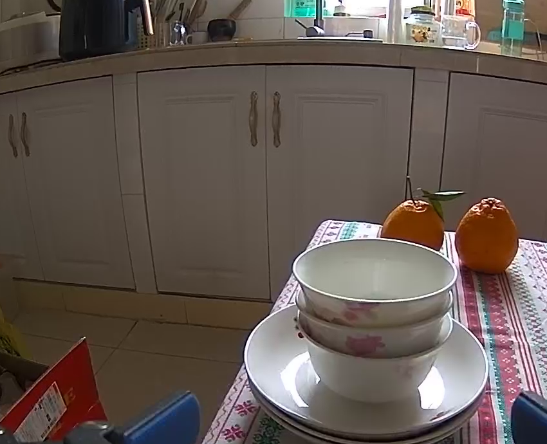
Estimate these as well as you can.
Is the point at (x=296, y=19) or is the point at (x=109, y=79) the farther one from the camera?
the point at (x=296, y=19)
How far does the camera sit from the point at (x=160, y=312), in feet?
approx. 5.0 feet
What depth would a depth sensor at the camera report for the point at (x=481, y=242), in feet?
approx. 1.8 feet
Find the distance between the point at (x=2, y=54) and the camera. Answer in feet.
approx. 4.7 feet
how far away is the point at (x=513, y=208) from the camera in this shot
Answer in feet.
approx. 3.8 feet
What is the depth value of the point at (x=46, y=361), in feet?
approx. 4.4 feet
